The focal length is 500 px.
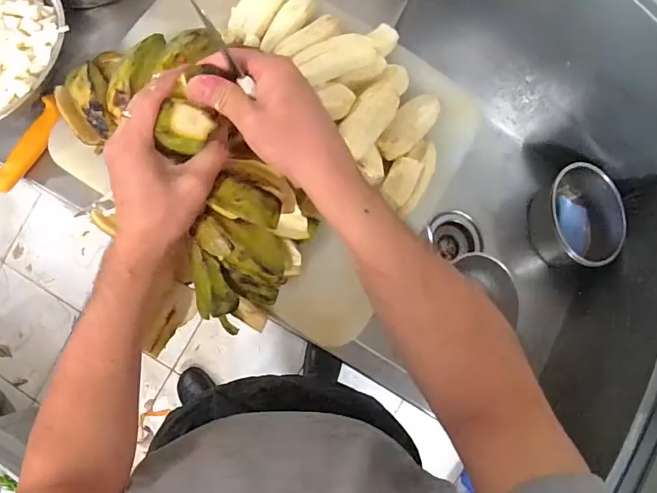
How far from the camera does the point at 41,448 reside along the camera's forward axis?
0.986 ft

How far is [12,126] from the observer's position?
1.570ft

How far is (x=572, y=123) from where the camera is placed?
0.781m

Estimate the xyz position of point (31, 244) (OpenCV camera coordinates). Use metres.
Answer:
(-0.814, -0.016, 1.202)

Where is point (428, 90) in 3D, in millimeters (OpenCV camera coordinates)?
(126, -180, 560)

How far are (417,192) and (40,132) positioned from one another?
40.3cm

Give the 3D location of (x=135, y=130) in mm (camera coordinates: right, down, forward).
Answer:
(-132, -85, 326)

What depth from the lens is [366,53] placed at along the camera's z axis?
462 millimetres

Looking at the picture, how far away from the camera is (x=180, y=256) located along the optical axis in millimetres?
451

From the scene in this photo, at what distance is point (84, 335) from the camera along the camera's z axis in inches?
13.15

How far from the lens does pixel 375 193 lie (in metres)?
0.346

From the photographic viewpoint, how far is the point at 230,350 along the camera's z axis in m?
1.259

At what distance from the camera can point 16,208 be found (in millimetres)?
1217
